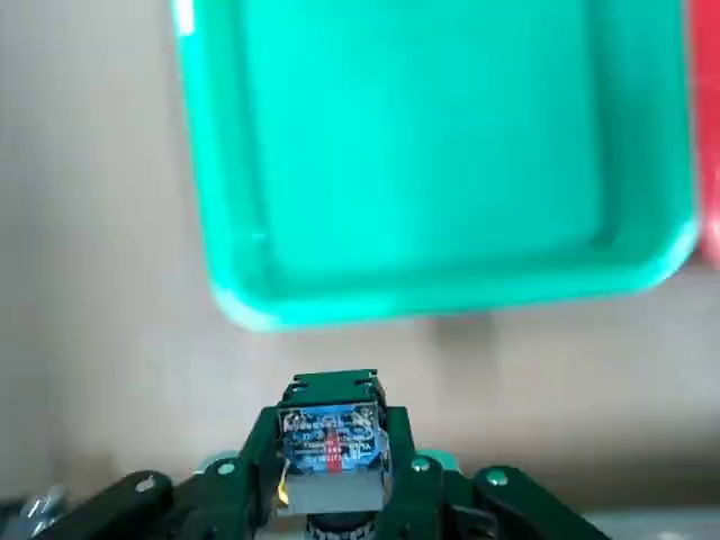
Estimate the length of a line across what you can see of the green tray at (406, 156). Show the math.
Real span ≈ 26.5 cm
Edge pixels: (195, 165), (690, 140)
Apparent span = √((690 − 195)² + (165 − 140)²) = 496 px
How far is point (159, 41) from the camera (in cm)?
27.5
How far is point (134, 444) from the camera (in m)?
0.293
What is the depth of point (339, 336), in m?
0.276
